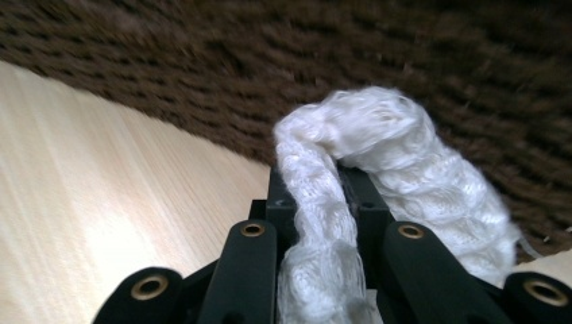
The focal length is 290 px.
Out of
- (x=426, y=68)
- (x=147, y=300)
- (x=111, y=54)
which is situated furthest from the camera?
(x=111, y=54)

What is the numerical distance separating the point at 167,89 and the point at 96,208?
0.227 feet

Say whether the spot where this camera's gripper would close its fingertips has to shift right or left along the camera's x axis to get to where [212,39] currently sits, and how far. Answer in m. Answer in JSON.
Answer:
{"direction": "left", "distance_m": 0.034}

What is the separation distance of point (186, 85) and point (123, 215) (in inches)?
2.80

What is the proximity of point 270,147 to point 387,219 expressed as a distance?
7.9 cm

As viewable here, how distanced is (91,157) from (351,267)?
0.16 m

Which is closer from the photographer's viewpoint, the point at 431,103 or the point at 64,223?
the point at 431,103

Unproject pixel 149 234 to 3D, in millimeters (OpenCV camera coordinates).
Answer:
(-65, 34, 139)

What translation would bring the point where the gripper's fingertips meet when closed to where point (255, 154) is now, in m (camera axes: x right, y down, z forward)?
(-0.025, -0.010, 0.042)

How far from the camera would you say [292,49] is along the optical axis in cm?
9.0

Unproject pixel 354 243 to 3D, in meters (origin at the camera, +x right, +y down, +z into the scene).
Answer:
(0.017, 0.020, 0.071)

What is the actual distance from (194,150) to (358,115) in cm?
11.4

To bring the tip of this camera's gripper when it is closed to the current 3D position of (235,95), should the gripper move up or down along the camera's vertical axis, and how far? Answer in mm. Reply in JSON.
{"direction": "up", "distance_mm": 34}

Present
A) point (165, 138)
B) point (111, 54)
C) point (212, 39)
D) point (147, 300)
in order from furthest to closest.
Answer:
point (165, 138)
point (111, 54)
point (212, 39)
point (147, 300)

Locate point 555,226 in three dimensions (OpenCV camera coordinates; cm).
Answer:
(9.2, 2.2, 9.9)

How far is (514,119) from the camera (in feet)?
0.26

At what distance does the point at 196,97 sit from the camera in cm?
13.7

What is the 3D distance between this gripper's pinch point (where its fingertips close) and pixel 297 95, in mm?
35

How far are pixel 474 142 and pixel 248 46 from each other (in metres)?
0.08

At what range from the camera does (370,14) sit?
7.1 cm

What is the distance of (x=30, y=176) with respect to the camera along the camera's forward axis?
0.505 feet

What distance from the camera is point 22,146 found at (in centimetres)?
16.4

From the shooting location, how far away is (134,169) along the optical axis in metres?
0.16

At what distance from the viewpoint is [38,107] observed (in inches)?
7.08

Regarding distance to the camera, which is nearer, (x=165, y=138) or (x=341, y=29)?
(x=341, y=29)

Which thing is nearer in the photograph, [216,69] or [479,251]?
[479,251]

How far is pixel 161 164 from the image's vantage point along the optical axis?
160mm
